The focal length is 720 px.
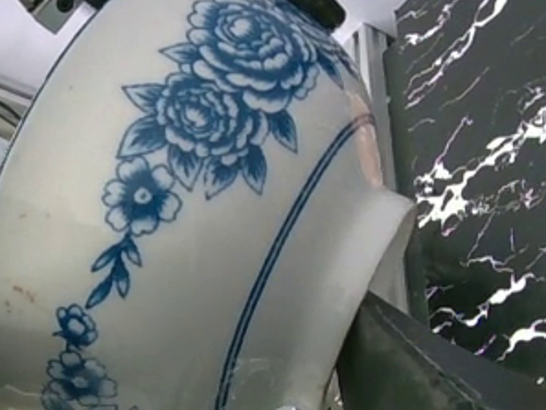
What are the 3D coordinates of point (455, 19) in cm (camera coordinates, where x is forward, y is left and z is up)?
(63.7, -15.2, 15.8)

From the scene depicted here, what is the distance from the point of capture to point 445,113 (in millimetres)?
601

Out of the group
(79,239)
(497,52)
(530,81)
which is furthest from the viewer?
(497,52)

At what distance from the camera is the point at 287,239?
12.0 cm

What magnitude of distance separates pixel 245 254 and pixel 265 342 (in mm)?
17

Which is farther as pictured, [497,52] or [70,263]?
[497,52]

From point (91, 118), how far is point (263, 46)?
0.033 m

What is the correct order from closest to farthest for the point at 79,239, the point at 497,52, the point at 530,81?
the point at 79,239, the point at 530,81, the point at 497,52

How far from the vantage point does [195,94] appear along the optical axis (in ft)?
0.380

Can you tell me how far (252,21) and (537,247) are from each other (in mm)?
388

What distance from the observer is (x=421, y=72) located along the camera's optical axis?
2.147 feet

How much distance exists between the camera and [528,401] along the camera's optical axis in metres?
0.087

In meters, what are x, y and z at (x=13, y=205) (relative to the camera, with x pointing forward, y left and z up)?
(0.111, 0.041, 0.000)

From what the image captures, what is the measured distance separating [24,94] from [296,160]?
0.828 metres

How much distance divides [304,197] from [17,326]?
0.052 m

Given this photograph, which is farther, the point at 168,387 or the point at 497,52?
the point at 497,52

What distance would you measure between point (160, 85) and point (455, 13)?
0.572m

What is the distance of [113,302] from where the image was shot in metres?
0.112

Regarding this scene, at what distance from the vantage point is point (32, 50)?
0.816 metres

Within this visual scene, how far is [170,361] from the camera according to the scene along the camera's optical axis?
0.116 metres

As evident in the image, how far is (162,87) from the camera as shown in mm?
115

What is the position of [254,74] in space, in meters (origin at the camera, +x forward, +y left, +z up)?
(0.121, 0.003, 0.022)
